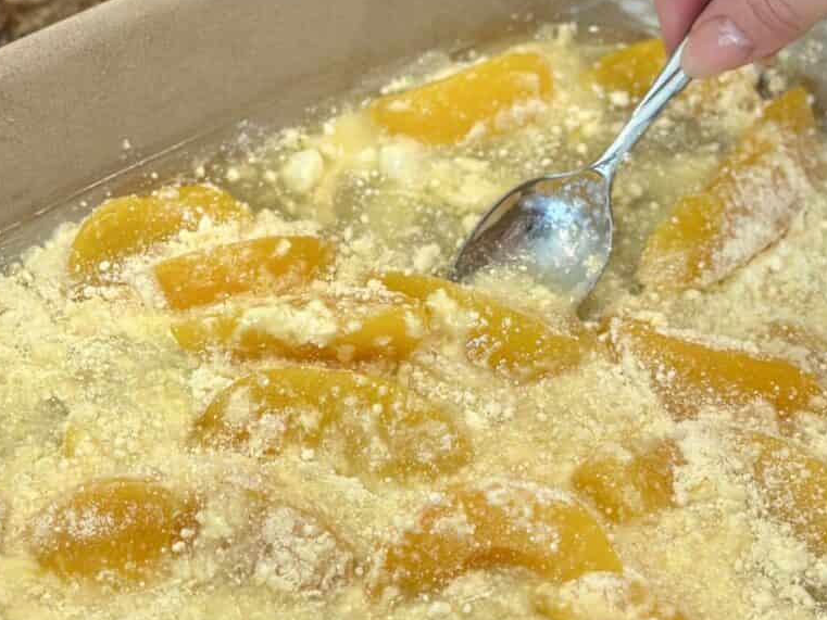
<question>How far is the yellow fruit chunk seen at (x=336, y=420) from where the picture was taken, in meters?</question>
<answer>0.448 metres</answer>
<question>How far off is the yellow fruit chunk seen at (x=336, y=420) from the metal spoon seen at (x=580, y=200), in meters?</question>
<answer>0.088 metres</answer>
